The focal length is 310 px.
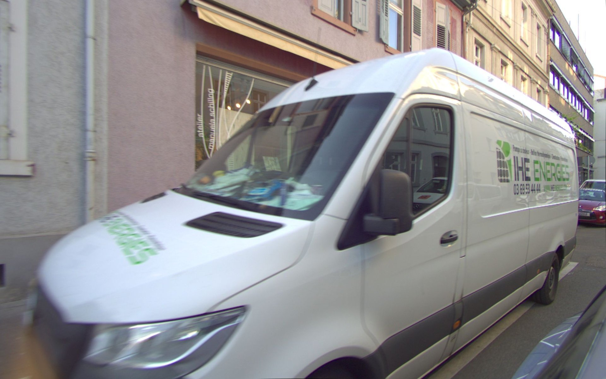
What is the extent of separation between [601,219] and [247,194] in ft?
51.8

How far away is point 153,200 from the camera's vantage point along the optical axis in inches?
80.1

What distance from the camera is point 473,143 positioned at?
2384mm

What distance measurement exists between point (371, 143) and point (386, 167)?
0.66 feet

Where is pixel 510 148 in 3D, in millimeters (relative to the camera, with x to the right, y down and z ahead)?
(1920, -323, 2843)

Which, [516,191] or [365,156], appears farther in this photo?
[516,191]

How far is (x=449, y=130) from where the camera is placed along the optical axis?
2.19 meters

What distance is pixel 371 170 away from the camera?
5.20ft

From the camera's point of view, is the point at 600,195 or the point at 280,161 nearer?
the point at 280,161

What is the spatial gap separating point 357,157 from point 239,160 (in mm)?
866

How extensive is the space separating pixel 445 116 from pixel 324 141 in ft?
3.22

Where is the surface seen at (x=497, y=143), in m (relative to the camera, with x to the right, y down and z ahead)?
(1.69, -0.35, 2.67)

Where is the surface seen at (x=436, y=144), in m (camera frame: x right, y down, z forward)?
(0.95, -0.28, 2.18)

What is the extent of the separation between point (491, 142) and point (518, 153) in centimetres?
64

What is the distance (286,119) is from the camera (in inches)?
84.3

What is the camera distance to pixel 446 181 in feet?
6.84

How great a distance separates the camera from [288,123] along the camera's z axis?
219cm

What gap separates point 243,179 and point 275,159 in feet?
0.82

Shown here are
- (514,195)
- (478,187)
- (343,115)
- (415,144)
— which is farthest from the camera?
(514,195)

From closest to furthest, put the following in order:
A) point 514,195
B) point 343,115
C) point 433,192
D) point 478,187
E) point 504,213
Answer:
point 343,115, point 433,192, point 478,187, point 504,213, point 514,195

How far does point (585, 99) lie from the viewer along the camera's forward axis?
29.4 meters

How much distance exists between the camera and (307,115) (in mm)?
2049

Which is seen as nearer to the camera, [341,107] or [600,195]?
[341,107]
